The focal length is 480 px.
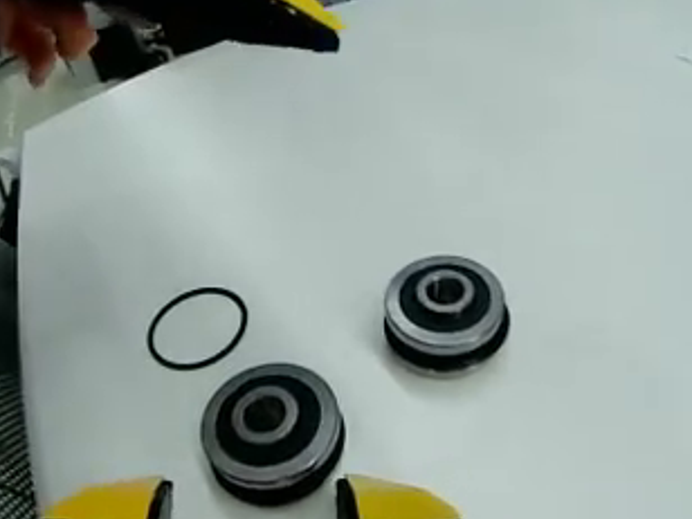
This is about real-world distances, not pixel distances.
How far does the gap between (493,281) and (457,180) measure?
9.6 centimetres

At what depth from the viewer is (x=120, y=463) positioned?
0.14 metres

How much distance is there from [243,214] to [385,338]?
0.11m

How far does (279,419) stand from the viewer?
5.15 inches

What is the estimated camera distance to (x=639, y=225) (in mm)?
197

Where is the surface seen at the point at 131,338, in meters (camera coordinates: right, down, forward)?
(-0.091, 0.035, 0.187)

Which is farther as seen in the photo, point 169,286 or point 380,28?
point 380,28

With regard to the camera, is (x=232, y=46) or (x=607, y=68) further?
(x=232, y=46)

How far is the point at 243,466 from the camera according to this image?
0.398 feet

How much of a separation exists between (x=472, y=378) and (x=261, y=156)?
0.652 feet

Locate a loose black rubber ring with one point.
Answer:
(198, 329)

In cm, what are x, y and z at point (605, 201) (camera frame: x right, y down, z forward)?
(13.3, -2.8, 21.3)

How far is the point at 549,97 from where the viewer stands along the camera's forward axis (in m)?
0.30

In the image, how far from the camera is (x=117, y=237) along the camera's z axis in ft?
0.82

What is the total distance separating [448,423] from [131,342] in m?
0.13

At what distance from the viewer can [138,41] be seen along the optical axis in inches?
125.54

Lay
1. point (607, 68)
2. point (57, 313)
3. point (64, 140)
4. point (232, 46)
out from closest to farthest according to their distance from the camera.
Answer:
point (57, 313)
point (607, 68)
point (64, 140)
point (232, 46)

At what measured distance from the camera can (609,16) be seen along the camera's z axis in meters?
0.47
